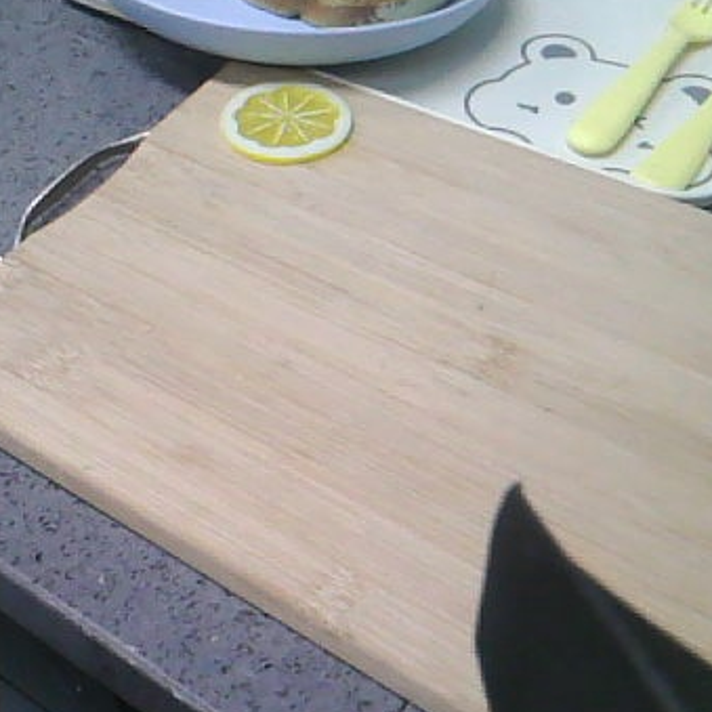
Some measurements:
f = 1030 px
measured depth of the cutting board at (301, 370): 36.9 cm.
L/R offset from the jaws to the cutting board: Right by 2.9 cm.
